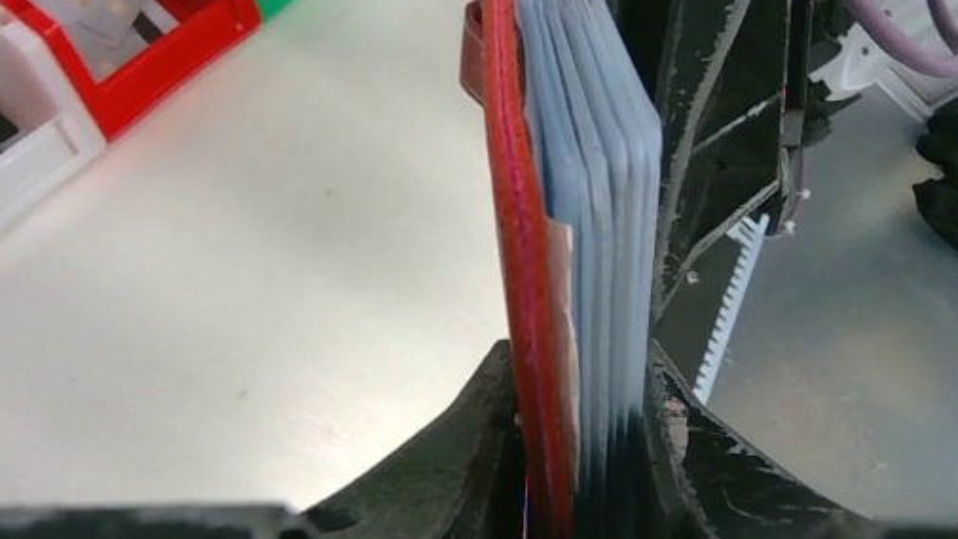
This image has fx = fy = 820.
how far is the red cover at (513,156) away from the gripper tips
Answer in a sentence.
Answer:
Right now, the red cover at (513,156) is 2.5 inches from the gripper tips.
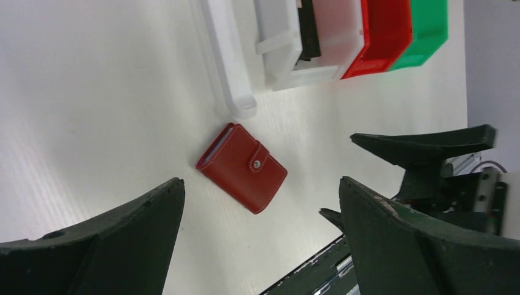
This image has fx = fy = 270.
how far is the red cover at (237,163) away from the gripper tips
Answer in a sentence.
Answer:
Right now, the red cover at (237,163) is 6.7 inches from the gripper tips.
